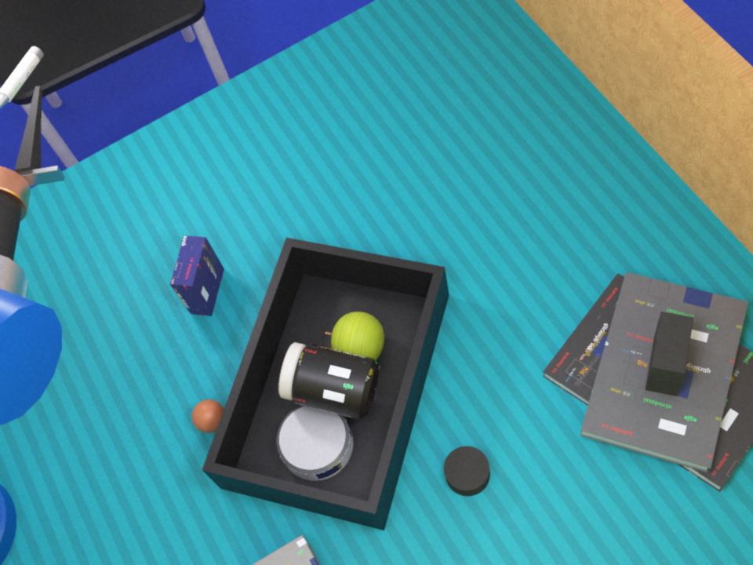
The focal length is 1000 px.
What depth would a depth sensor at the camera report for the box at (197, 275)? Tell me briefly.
The box at (197, 275) is at a depth of 1.20 m.
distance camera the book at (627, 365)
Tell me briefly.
The depth of the book at (627, 365) is 1.13 m.
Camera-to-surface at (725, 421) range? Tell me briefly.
The depth of the surface at (725, 421) is 1.10 m.
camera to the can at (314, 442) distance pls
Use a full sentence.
By my estimate, the can at (314, 442) is 1.13 m from the camera.
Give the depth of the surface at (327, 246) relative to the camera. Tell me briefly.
The surface at (327, 246) sits 1.20 m from the camera.
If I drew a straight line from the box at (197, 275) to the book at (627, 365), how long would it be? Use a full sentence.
distance from the box at (197, 275) to the book at (627, 365) is roughly 0.52 m
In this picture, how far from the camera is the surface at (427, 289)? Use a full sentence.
The estimated depth of the surface at (427, 289) from the camera is 1.21 m.
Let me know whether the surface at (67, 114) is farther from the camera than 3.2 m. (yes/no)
No.
